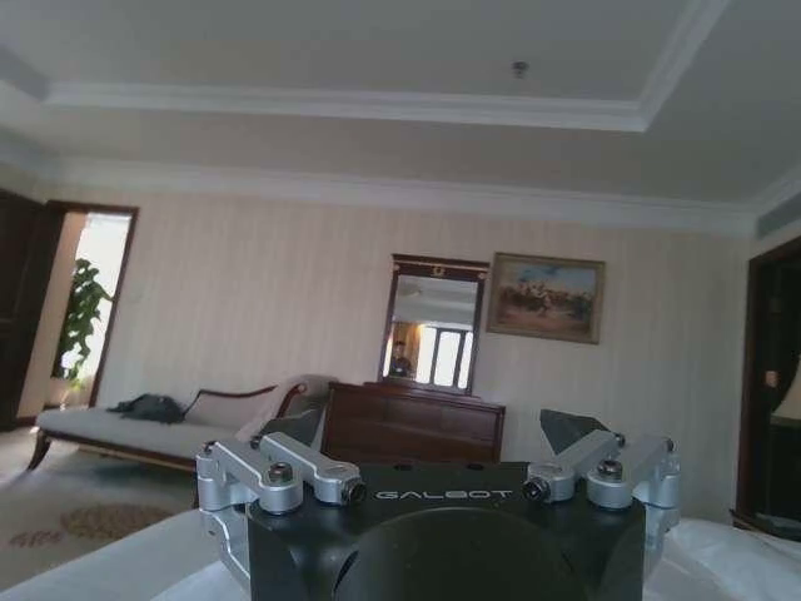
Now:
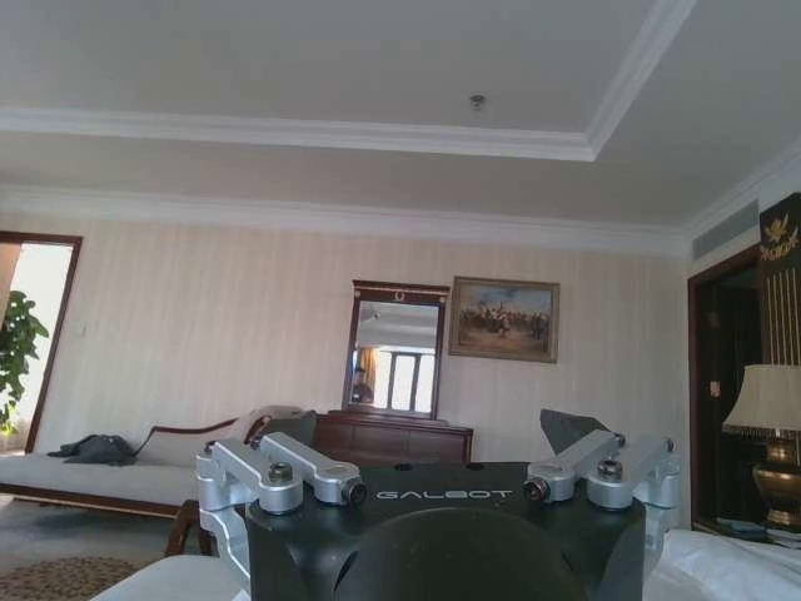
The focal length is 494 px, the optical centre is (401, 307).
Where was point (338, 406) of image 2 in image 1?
[374, 378]
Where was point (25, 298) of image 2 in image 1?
[90, 266]
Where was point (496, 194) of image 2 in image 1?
[540, 167]
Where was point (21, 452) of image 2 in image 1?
[86, 406]
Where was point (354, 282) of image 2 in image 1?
[393, 256]
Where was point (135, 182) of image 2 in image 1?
[186, 155]
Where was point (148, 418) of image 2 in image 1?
[196, 382]
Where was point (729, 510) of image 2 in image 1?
[778, 506]
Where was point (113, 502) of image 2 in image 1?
[161, 457]
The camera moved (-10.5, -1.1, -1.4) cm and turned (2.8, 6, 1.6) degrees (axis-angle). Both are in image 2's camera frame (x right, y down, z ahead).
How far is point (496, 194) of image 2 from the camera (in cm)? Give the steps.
In image 1: (540, 167)
Lens distortion: small
With the camera's turn undone = (540, 167) rotated by (-2.8, -6, -1.6) degrees = (481, 193)
Parallax in x = 481 - 496 = -15 px
Pixels from centre = 481 - 401 = 80 px
Depth = (focal length * move right - pixels from centre * move ahead) / parallax = (494 * (-10.5) - 80 * (-1.4)) / (-15) = (-5187 - (-112)) / (-15) = -5075 / (-15) = 338.3 cm
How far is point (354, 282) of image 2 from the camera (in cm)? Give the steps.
In image 1: (393, 256)
Lens distortion: small
With the camera's turn undone = (393, 256) rotated by (-2.8, -6, -1.6) degrees = (340, 281)
Parallax in x = 340 - 354 = -14 px
Pixels from centre = 340 - 401 = -61 px
Depth = (focal length * move right - pixels from centre * move ahead) / parallax = (494 * (-10.5) - (-61) * (-1.4)) / (-14) = (-5187 - 85.4) / (-14) = -5272.4 / (-14) = 376.6 cm
